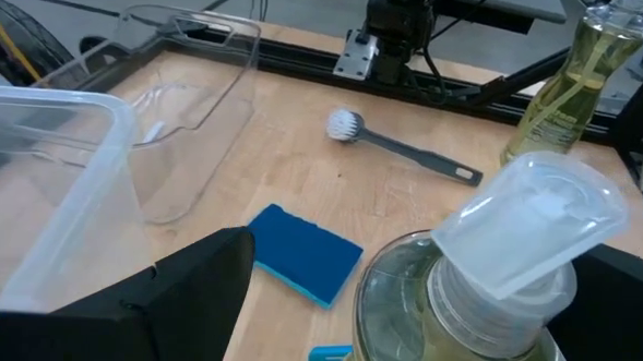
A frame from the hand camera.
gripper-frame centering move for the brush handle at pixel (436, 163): Right by 9.8 cm, then down by 8.5 cm.
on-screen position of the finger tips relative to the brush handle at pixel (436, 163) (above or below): Below.
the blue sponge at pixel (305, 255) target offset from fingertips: Left by 4.7 cm, then down by 12.5 cm, then forward by 17.2 cm.
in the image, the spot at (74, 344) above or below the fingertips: Below.
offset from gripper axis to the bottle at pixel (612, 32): Right by 24.2 cm, then up by 6.4 cm.
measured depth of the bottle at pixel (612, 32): 33.0 cm.
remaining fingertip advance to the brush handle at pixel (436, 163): 30.9 cm.
